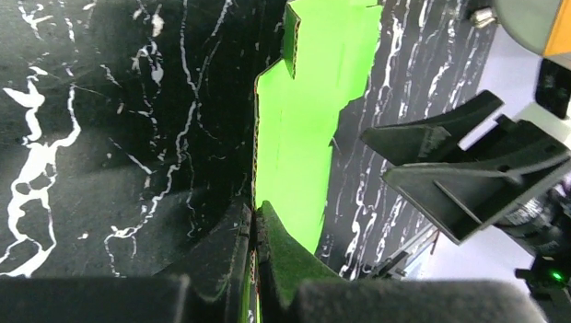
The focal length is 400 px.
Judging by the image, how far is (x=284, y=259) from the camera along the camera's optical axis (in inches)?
3.30

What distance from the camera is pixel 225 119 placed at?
22.7cm

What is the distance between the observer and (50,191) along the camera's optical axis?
0.157 metres

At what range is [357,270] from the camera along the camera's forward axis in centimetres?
52.0

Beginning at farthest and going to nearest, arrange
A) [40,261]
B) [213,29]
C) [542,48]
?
[542,48]
[213,29]
[40,261]

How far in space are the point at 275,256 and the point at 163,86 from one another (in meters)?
0.128

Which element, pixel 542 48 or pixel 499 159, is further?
pixel 542 48

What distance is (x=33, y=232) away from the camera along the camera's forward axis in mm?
158

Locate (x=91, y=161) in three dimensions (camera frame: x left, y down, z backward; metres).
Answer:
(0.085, 0.000, -0.168)

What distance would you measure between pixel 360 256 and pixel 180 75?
38.5cm

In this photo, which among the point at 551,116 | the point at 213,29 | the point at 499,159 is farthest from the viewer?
the point at 551,116

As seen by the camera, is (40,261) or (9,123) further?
(40,261)

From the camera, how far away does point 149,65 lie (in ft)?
0.574

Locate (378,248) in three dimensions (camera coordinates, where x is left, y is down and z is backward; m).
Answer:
(-0.126, 0.119, -0.557)

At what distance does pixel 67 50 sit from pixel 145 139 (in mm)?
56

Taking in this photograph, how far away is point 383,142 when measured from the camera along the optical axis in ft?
1.146

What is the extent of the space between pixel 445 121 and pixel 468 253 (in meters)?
0.566

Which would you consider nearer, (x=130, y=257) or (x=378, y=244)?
(x=130, y=257)

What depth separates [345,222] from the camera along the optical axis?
431 mm

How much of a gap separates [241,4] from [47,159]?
0.401ft

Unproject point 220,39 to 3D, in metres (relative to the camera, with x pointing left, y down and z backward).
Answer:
(0.034, -0.064, -0.203)

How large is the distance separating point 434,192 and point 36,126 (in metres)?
0.262

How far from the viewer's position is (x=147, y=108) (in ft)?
0.598
